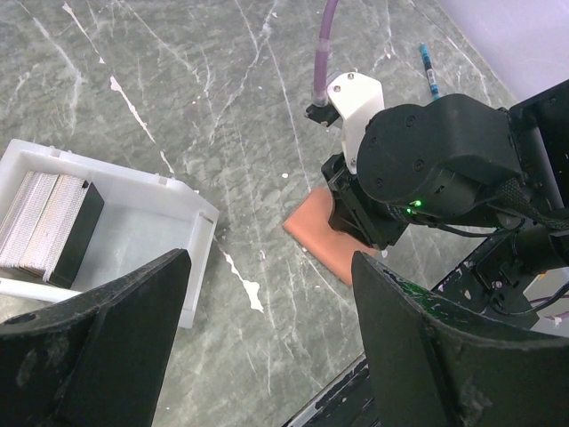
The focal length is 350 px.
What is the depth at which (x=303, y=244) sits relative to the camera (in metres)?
0.40

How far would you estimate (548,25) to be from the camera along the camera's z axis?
58.8 cm

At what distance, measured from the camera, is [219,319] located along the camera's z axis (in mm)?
359

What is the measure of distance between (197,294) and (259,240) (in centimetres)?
9.8

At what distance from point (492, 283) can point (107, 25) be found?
23.58 inches

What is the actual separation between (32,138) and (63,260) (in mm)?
158

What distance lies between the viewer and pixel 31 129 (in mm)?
365

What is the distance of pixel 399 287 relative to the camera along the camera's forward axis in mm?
100

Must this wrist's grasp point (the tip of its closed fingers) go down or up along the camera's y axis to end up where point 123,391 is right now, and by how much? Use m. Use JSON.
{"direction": "down", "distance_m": 0.027}

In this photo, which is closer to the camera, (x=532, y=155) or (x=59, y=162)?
(x=532, y=155)

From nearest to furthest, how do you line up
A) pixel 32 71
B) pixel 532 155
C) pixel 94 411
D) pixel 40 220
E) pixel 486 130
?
pixel 94 411
pixel 486 130
pixel 532 155
pixel 40 220
pixel 32 71

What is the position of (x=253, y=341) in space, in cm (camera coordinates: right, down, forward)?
(-3.1, 13.1, 36.2)

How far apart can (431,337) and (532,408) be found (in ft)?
0.08

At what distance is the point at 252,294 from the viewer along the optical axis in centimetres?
37.7

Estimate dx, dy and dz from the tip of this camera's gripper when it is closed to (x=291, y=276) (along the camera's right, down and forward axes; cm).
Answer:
(0.7, 5.0, 24.7)

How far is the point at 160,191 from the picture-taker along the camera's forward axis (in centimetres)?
31.6

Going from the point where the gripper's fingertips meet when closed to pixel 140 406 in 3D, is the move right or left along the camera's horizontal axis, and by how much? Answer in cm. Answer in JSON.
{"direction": "left", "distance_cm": 4.3}

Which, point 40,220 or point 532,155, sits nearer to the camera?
point 532,155

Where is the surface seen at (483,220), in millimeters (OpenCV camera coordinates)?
(133, 3, 231)

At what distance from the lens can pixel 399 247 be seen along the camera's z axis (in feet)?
1.48

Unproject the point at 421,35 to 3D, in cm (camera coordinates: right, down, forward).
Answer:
(24.3, -31.8, 60.7)

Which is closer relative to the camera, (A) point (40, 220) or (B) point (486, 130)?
(B) point (486, 130)

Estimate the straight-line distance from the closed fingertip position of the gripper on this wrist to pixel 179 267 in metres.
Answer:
0.04

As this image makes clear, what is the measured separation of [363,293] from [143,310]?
74 millimetres

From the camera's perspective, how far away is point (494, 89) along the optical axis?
61.8cm

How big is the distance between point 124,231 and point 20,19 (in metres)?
0.29

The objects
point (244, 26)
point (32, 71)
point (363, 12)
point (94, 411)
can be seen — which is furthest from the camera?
point (363, 12)
